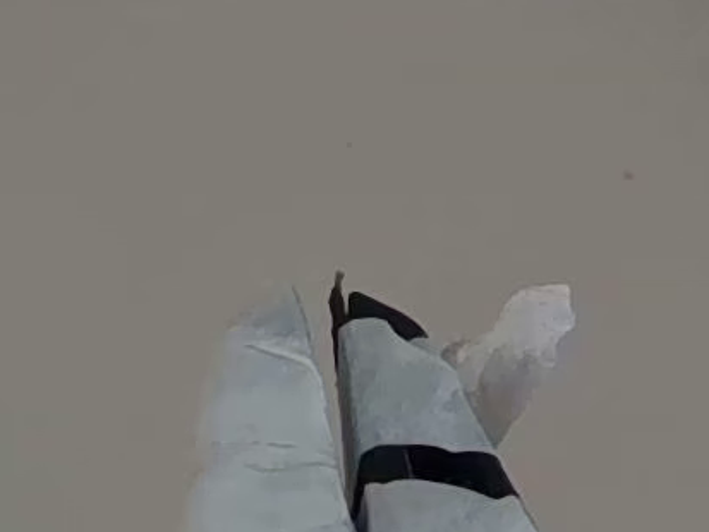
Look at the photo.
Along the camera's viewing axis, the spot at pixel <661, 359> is 9.0 inches out.
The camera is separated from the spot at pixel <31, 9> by 10.5 inches.
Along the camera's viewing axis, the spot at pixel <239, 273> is 9.2 inches out.
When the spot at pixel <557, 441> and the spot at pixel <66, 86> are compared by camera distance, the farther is the spot at pixel <66, 86>.
